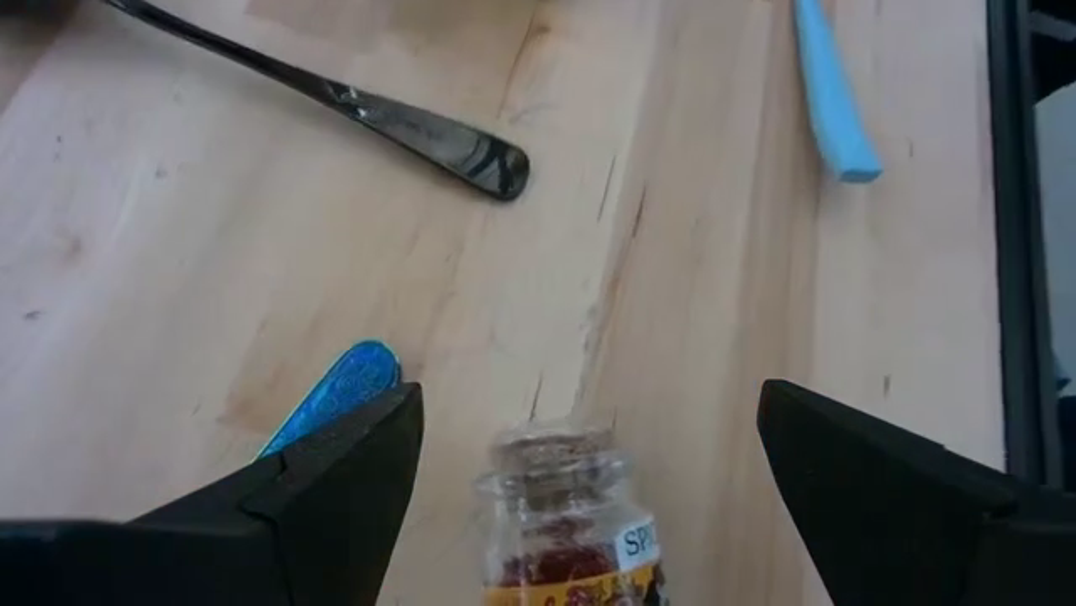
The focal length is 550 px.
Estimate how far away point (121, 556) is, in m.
0.040
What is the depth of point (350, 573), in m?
0.076
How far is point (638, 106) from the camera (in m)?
0.188
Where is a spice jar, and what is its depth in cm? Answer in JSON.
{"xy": [574, 552], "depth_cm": 10.7}
